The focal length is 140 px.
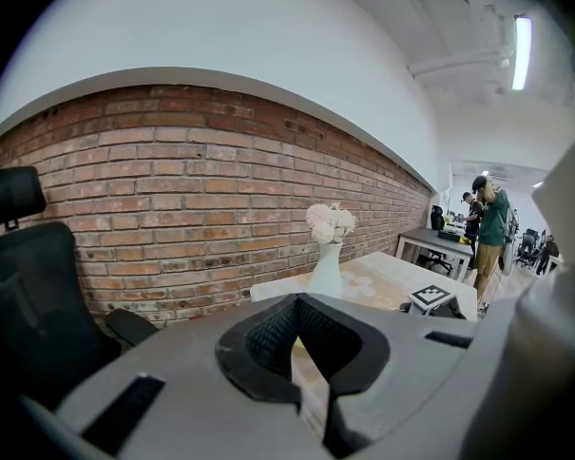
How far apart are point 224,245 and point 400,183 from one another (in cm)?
165.2

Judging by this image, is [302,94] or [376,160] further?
[376,160]

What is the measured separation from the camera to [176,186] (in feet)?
1.400

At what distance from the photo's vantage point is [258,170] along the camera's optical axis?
552 millimetres

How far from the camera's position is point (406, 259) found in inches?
69.39

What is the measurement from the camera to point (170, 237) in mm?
452

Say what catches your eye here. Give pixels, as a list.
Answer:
- person (487,234)

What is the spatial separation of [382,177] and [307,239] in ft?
2.827

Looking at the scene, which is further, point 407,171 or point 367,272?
point 407,171

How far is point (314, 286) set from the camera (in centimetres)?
37.3

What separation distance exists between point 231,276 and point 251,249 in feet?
0.485

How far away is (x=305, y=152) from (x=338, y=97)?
0.309m

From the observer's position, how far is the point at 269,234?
640mm

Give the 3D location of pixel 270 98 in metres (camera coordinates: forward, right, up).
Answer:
(0.437, -0.072, 0.511)

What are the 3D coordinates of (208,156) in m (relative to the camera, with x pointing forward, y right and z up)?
(0.453, -0.289, 0.265)

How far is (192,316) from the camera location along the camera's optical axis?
1.782ft

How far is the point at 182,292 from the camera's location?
1.660 ft

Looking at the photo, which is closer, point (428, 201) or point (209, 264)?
point (209, 264)
